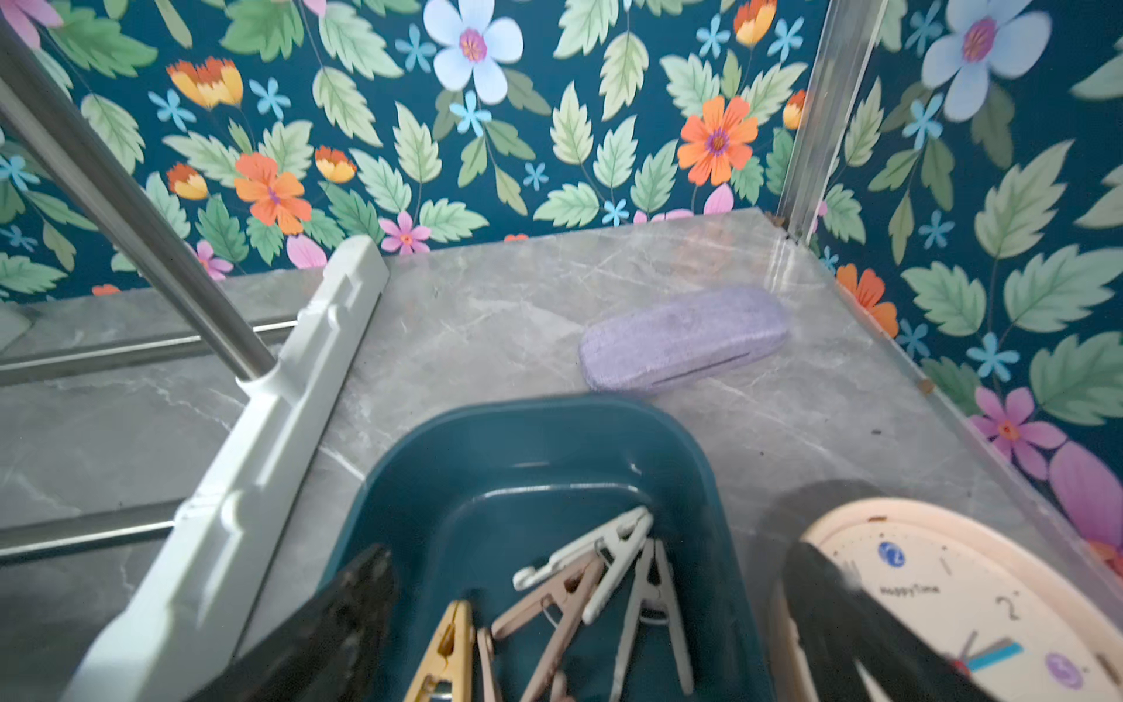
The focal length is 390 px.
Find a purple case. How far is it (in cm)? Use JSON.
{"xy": [681, 340], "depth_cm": 27.3}
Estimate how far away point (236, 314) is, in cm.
21.8
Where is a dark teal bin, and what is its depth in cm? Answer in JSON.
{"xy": [523, 461], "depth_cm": 22.4}
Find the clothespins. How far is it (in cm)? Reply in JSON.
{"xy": [584, 602], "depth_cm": 18.2}
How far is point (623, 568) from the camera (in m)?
0.191
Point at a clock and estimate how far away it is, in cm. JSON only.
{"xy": [948, 583], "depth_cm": 16.3}
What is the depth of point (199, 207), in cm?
42.9
